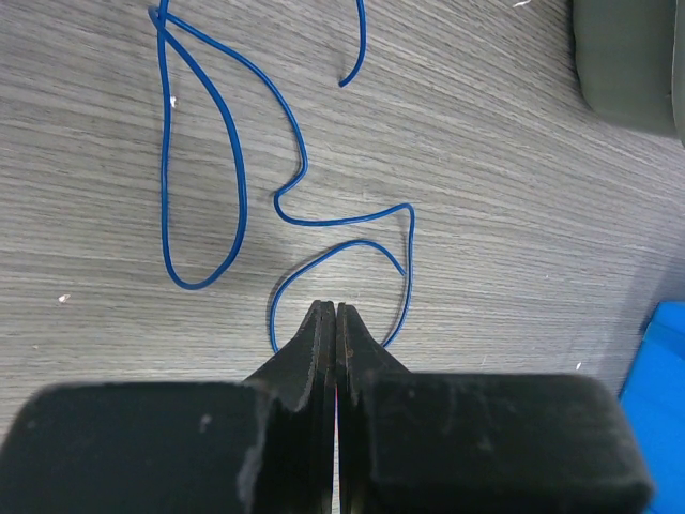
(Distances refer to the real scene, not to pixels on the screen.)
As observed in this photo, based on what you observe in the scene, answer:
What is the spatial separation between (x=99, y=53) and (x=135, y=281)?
0.071 metres

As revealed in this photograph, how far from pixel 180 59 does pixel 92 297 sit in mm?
82

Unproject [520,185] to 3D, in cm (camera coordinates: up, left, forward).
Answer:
(3.7, -9.0, 21.3)

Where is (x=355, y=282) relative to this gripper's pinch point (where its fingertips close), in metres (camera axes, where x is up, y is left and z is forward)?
(0.008, -0.009, 0.036)

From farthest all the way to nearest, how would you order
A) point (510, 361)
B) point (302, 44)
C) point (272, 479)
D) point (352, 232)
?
1. point (510, 361)
2. point (352, 232)
3. point (302, 44)
4. point (272, 479)

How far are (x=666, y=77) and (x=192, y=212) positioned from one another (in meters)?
0.180

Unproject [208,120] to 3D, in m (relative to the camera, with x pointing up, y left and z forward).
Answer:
(0.046, 0.045, 0.138)

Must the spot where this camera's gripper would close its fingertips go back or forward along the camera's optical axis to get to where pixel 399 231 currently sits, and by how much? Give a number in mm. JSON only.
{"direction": "forward", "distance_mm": 38}

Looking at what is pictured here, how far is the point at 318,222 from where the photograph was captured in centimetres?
16.7

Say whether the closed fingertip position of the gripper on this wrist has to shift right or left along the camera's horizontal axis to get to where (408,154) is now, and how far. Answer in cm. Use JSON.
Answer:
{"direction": "right", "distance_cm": 3.1}

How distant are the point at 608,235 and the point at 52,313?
0.293 meters

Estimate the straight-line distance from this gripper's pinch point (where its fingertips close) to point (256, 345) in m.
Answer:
0.044

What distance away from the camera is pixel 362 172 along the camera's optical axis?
0.170m

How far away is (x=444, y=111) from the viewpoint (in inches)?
7.01

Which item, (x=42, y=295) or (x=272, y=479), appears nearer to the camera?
(x=272, y=479)

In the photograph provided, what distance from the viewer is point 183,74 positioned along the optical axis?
0.427 feet

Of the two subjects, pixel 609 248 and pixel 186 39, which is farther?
pixel 609 248

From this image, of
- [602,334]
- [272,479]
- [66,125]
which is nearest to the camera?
[272,479]

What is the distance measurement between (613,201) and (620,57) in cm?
10.9

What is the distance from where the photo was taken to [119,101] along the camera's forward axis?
0.410 ft

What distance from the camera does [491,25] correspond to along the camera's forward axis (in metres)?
0.175

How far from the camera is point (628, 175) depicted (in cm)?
25.2

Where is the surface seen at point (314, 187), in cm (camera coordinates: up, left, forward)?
(2.8, 1.1, 16.2)

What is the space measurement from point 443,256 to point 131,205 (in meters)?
0.137

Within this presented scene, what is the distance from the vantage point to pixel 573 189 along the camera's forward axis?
0.763ft

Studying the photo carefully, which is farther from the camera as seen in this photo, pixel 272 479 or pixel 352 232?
pixel 352 232

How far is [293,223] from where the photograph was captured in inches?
5.80
